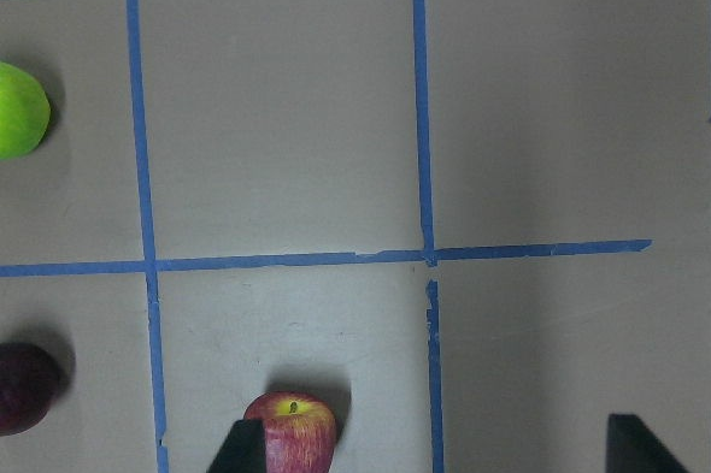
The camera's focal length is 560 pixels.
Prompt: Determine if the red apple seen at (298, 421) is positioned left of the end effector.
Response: yes

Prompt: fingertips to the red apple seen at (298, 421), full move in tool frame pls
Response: 8.3 cm left, 11.7 cm down, 24.8 cm forward

